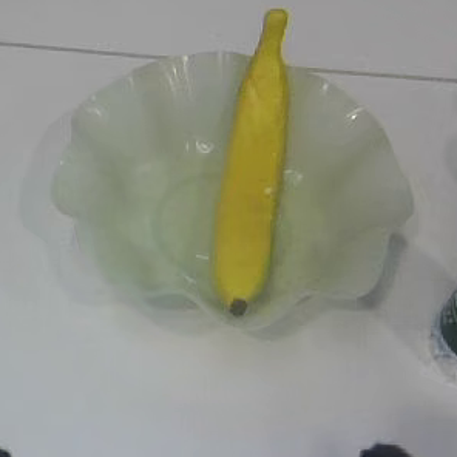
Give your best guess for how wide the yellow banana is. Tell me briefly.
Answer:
The yellow banana has a width of 38 mm.
